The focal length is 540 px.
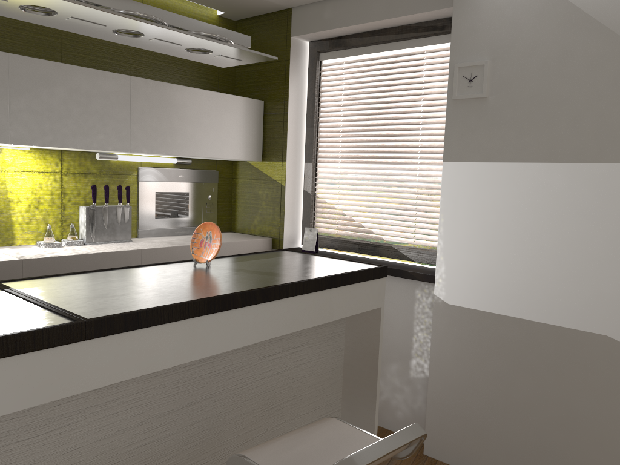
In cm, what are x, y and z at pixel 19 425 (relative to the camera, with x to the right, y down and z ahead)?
(-82, 54, 151)

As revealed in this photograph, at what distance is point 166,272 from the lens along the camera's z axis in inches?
85.1

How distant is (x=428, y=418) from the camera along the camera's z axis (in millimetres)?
3005

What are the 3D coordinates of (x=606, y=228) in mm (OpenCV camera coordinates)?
(1313, -17, 2379)

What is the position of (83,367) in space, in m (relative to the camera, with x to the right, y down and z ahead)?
(-0.60, 0.36, 1.42)

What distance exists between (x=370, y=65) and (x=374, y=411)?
2.14 meters

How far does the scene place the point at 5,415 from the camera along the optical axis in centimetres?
148

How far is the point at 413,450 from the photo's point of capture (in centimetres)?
156

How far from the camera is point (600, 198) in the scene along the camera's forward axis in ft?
7.83

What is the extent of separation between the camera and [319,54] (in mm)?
3738

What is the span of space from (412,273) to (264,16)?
6.97 ft

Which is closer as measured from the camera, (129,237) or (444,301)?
(444,301)

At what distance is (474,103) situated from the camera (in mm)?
2738

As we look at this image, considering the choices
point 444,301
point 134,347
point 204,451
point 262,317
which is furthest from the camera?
point 444,301

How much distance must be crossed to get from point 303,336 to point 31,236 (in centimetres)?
172

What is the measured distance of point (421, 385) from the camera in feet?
10.4

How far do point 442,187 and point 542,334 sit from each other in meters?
0.89

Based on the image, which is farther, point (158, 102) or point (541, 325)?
point (158, 102)

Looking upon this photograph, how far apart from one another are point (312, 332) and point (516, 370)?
41.6 inches

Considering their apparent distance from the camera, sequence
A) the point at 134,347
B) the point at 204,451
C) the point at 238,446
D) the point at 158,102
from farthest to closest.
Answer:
the point at 158,102, the point at 238,446, the point at 204,451, the point at 134,347

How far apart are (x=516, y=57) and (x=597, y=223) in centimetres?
87

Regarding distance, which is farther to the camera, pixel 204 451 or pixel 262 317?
pixel 204 451

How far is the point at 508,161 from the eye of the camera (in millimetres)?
2641
